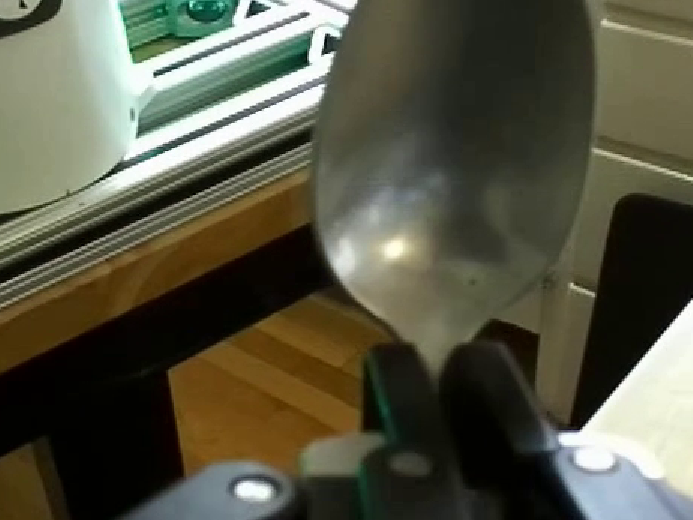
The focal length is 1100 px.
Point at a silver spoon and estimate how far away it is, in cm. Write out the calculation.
Location: (459, 96)
Edge pixels: (327, 88), (587, 166)
Span in the image = √((587 − 327)² + (166 − 88)²) = 271 px
Physical span ≈ 4.3 cm
Depth = focal length × physical span / span in the image = 1100 × 4.3 / 271 = 17.5 cm
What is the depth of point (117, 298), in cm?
56.8
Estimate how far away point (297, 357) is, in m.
1.84
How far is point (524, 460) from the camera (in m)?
0.13
